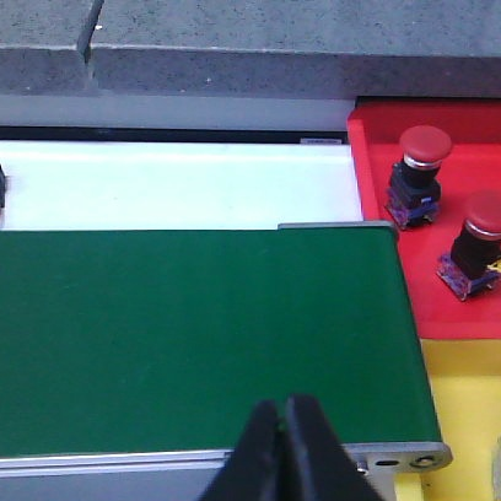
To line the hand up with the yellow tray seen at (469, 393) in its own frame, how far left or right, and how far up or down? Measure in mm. 118 to the right / 136 down
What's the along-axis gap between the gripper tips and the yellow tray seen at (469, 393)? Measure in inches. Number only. 9.7
